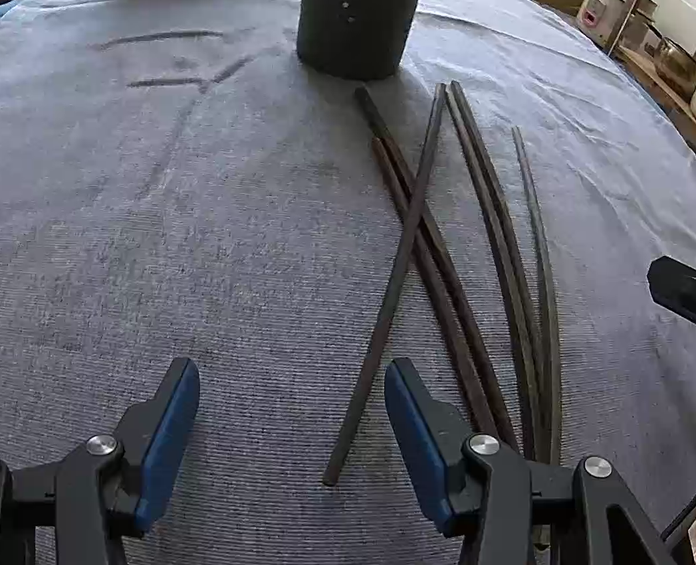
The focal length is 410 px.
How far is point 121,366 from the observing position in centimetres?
12.4

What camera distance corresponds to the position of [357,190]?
0.625ft

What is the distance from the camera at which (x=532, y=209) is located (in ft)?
0.70

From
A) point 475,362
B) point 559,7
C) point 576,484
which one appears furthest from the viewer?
point 559,7

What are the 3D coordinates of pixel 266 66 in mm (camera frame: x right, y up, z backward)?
(-50, 141, -235)

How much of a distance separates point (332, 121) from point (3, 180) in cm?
18.3

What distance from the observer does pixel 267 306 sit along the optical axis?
0.491 ft

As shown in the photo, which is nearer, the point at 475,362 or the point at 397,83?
the point at 475,362

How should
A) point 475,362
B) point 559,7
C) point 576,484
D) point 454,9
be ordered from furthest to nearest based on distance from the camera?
1. point 559,7
2. point 454,9
3. point 475,362
4. point 576,484

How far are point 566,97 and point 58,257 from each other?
41.4 centimetres

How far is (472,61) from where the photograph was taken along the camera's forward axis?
1.005 ft

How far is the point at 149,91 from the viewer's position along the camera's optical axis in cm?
20.1

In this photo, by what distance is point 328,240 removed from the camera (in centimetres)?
17.1

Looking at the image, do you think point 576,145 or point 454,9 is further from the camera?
point 454,9

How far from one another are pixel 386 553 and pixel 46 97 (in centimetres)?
29.6

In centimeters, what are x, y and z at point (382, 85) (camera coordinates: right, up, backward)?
(2.6, 12.8, -24.7)

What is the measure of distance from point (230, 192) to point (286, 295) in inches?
2.26

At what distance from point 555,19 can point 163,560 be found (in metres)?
0.78

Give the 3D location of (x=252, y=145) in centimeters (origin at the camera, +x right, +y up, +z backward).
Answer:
(-4.7, 6.9, -19.2)

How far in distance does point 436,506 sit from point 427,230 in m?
0.13

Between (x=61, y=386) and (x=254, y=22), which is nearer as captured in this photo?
(x=61, y=386)

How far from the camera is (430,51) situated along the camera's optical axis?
11.73 inches

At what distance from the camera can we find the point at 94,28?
23.7cm
